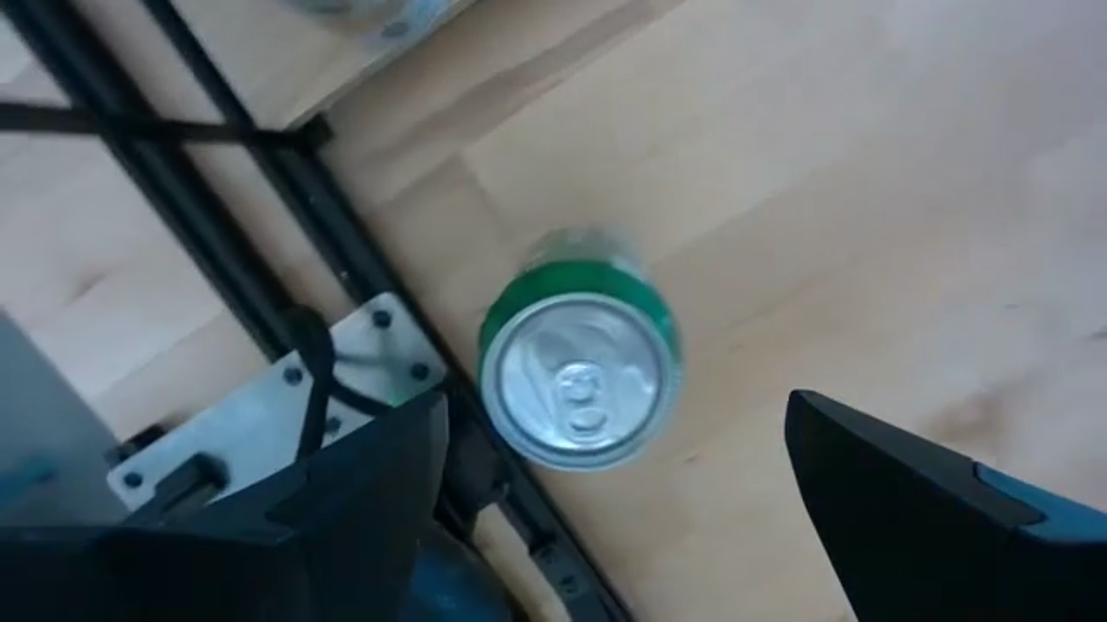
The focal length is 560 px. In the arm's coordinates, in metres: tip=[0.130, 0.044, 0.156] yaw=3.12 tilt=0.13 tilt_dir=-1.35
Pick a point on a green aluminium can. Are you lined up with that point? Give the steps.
Green aluminium can: pixel (578, 329)
Where the gripper would land: (601, 346)
Offset right in the image ~ -0.006 m
Offset up in the image ~ 0.005 m
Image right, in the arm's axes = (cos(yaw), sin(yaw)) = (cos(3.12), sin(3.12)) = (-1.000, 0.022)
Image up, in the arm's axes = (-sin(yaw), cos(yaw)) = (-0.022, -1.000)
Move = offset right * image right + offset up * image up = -0.006 * (-1.000, 0.022) + 0.005 * (-0.022, -1.000) = (0.006, -0.005) m
New position = tip + move = (0.130, 0.044) + (0.006, -0.005) = (0.136, 0.039) m
Distance to move = sqrt(0.006**2 + (-0.005)**2) = 0.008 m
Lined up (within 0.02 m)? 0.008 < 0.02, so yes
